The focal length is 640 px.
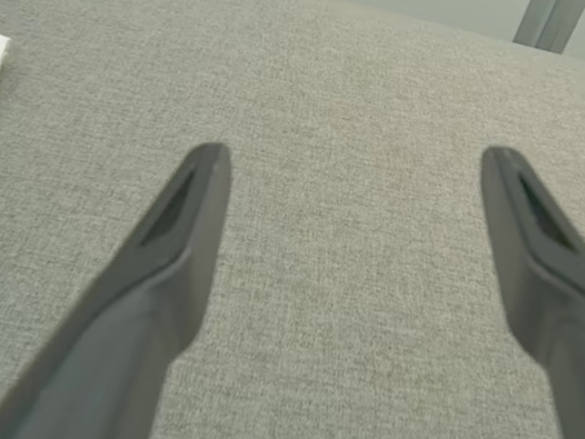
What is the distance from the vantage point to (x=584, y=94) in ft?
1.335

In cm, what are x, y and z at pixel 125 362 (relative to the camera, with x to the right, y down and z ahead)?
(-1.8, 1.5, 7.2)

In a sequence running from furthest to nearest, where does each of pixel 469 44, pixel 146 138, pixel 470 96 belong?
pixel 469 44
pixel 470 96
pixel 146 138

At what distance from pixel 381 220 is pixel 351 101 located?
9.1cm

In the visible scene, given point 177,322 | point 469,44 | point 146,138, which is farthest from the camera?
point 469,44

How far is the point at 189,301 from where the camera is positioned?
8.4cm

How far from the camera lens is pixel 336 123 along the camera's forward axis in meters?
0.316

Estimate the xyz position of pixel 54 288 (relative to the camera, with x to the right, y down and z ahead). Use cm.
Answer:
(-8.0, 2.3, 22.0)

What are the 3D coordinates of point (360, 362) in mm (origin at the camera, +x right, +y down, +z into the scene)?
(24, 48, 223)

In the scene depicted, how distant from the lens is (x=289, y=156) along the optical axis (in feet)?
0.948

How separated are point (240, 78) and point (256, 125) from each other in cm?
4.3

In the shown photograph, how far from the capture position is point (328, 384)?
215mm

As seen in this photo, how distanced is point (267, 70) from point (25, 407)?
295 mm

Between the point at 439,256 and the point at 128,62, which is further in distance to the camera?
the point at 128,62

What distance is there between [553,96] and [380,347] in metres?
0.251

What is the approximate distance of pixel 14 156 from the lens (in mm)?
258

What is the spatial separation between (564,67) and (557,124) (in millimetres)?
119

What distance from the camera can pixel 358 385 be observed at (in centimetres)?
21.7

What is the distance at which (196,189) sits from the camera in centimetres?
9.2

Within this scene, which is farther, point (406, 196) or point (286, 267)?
point (406, 196)

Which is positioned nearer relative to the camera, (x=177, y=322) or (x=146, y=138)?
(x=177, y=322)

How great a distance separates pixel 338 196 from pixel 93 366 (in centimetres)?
21.2

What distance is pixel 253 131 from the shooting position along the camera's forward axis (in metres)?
0.298
